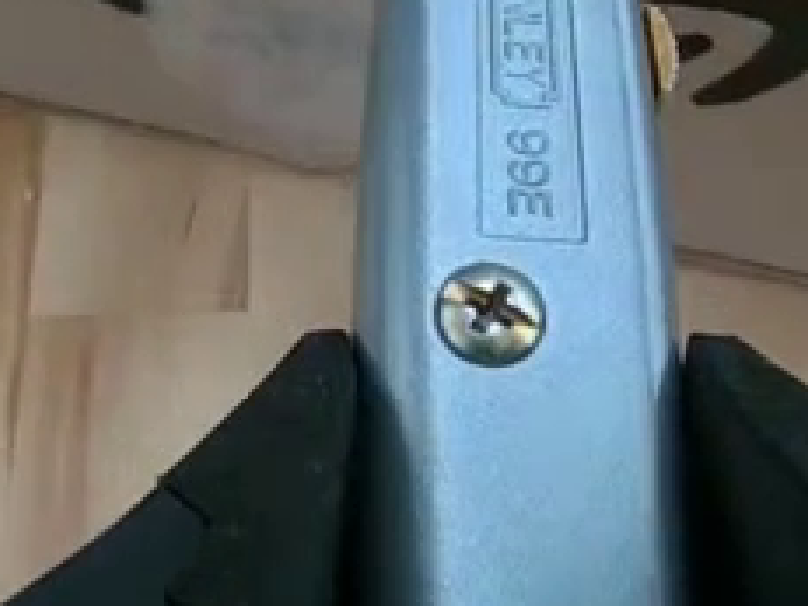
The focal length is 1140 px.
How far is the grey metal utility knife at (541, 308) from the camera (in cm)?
9.8
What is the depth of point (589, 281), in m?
0.10
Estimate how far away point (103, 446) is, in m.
0.21
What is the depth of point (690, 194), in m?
0.22
